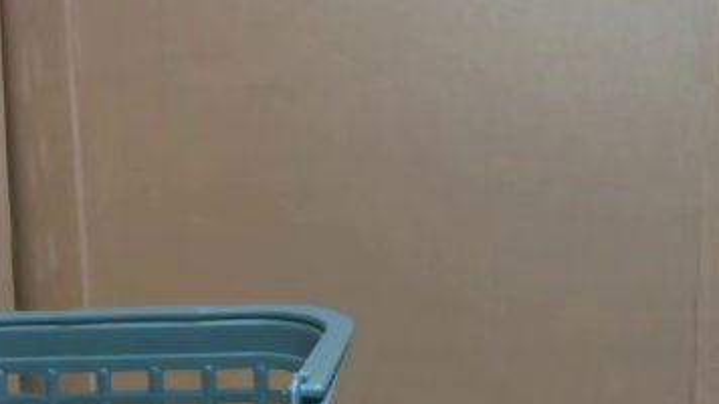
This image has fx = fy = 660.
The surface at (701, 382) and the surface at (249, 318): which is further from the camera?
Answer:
surface at (701, 382)
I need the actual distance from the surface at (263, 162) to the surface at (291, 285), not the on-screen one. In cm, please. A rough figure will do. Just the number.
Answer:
13
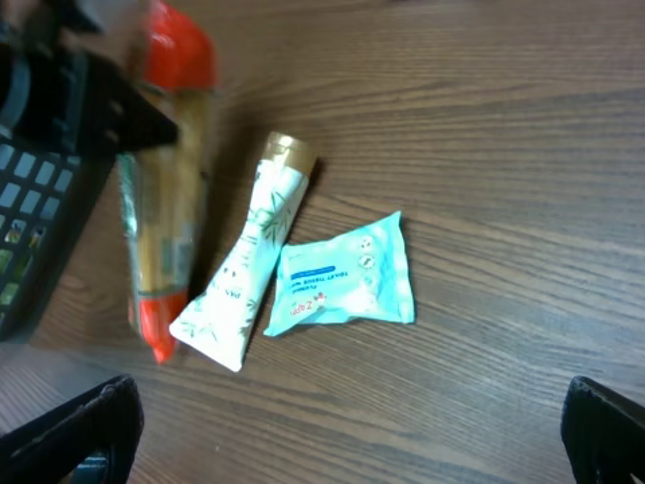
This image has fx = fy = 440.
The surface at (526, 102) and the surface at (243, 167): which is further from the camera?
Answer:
surface at (243, 167)
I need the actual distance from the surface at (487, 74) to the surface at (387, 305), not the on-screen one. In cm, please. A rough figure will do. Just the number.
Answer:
21
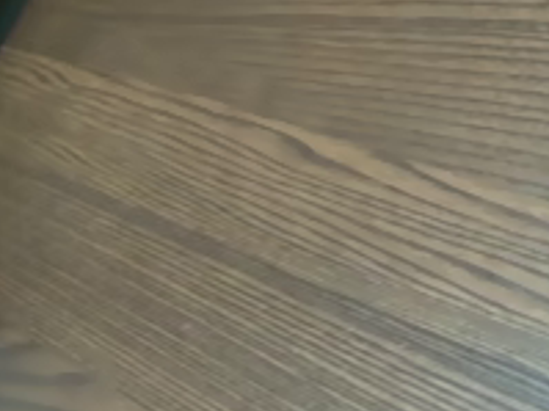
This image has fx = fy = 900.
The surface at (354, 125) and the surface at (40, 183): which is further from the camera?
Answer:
surface at (40, 183)
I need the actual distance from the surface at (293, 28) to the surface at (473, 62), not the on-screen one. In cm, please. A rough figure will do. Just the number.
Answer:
11
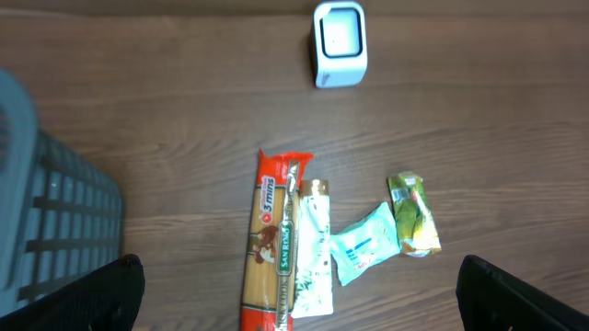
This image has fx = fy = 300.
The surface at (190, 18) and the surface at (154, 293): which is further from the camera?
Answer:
surface at (190, 18)
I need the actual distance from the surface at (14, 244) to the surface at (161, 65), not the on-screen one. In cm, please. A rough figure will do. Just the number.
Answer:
40
